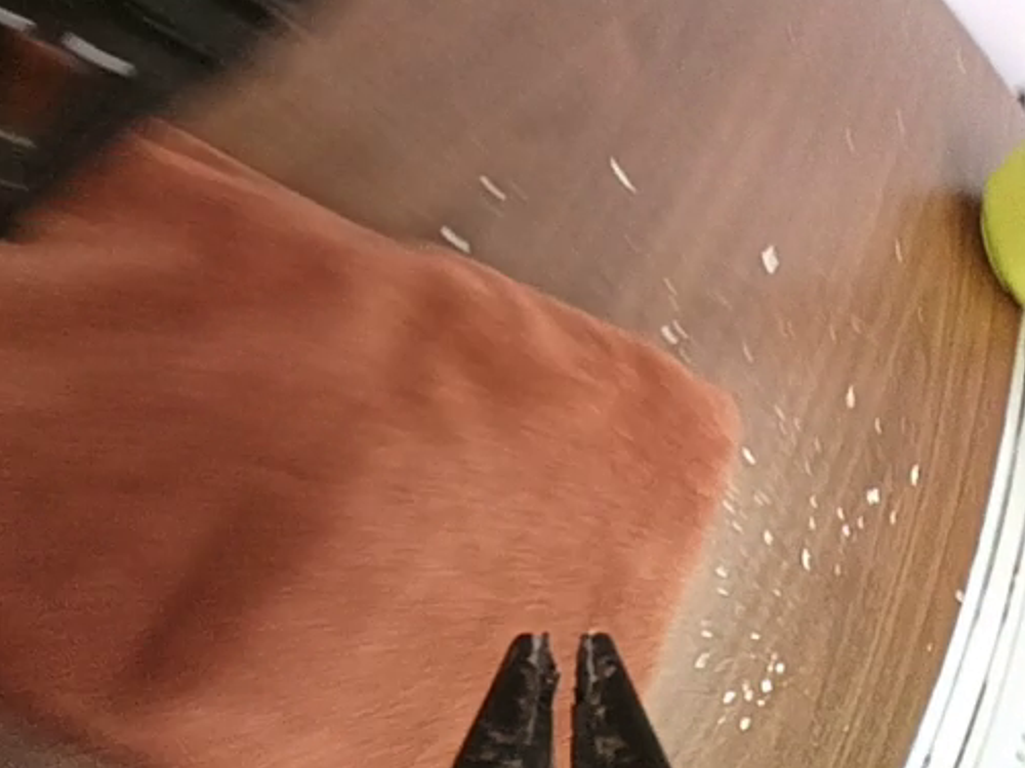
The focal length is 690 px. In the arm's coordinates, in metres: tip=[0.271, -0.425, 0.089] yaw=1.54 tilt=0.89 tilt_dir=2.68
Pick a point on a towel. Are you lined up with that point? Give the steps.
Towel: pixel (292, 472)
Spot straight below the gripper: (419, 616)
Gap right in the image ~ -0.034 m
Gap up in the image ~ 0.033 m
Image right, in the arm's axes = (cos(yaw), sin(yaw)) = (cos(1.54), sin(1.54)) = (0.031, 1.000)
Image up, in the arm's axes = (-sin(yaw), cos(yaw)) = (-1.000, 0.031)
Move = gap right * image right + gap up * image up = -0.034 * (0.031, 1.000) + 0.033 * (-1.000, 0.031) = (-0.034, -0.033) m
New position = tip + move = (0.271, -0.425) + (-0.034, -0.033) = (0.237, -0.458) m
Distance to move = sqrt((-0.034)**2 + (-0.033)**2) = 0.047 m
Lined up (within 0.02 m)? 0.047 >= 0.02, so no
